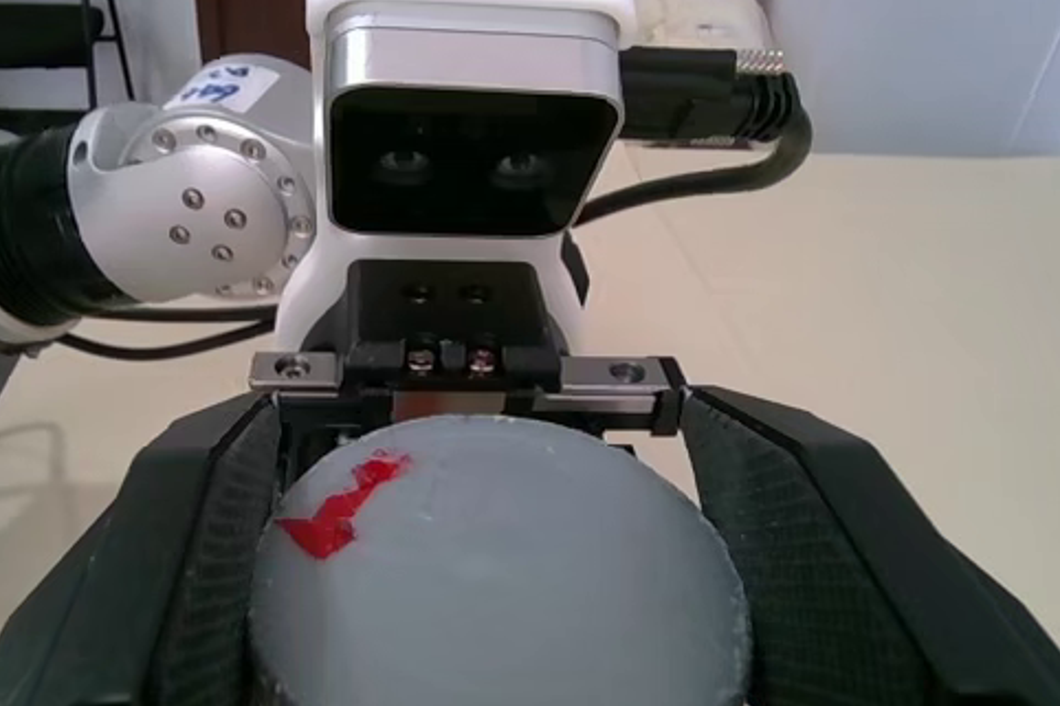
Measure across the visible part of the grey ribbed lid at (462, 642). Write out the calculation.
Physical size ≈ 4.4 cm
Endpoints: (254, 642), (748, 642)
Apparent size = 748 - 254 = 494 px
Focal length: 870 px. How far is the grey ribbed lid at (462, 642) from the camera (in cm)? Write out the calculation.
Depth = focal length · physical size / apparent size = 870 · 4.4 / 494 = 7.7 cm
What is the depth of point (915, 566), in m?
0.063
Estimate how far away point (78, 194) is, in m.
0.237
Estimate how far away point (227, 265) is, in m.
0.244
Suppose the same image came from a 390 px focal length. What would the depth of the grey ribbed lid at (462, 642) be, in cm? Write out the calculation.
Depth = focal length · physical size / apparent size = 390 · 4.4 / 494 = 3.5 cm
